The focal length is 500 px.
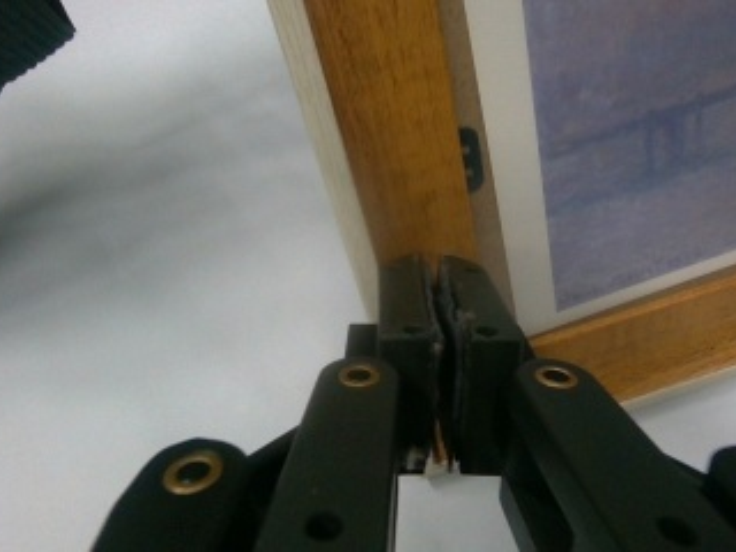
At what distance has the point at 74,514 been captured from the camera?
153mm

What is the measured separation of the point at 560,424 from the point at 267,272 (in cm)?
15.2

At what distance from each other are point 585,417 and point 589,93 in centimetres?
5.4

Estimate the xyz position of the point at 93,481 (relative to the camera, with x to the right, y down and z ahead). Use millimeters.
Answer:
(-86, 65, 158)

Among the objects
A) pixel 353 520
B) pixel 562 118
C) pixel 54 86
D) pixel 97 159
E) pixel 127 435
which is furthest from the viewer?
pixel 54 86

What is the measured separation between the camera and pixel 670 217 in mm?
114

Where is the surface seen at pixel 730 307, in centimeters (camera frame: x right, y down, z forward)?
(9.2, 0.8, 12.5)

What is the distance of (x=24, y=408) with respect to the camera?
0.583ft

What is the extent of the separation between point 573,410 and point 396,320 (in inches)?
1.14

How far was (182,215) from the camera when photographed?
22.3 cm

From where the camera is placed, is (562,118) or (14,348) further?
(14,348)

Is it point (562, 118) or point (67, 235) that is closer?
point (562, 118)

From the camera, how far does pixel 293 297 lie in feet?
0.614

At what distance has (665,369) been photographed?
11.8 centimetres

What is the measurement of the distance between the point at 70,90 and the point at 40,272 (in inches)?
5.80

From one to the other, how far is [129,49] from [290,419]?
28.5cm

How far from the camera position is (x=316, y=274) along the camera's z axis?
192 mm

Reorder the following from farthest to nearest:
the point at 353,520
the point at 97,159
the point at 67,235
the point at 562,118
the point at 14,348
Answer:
the point at 97,159 → the point at 67,235 → the point at 14,348 → the point at 562,118 → the point at 353,520

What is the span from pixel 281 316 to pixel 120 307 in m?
0.067

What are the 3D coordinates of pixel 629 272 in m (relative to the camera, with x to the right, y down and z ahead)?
(0.062, -0.001, 0.117)

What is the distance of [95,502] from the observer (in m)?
0.154

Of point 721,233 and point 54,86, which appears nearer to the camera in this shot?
point 721,233

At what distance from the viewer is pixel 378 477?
0.172ft
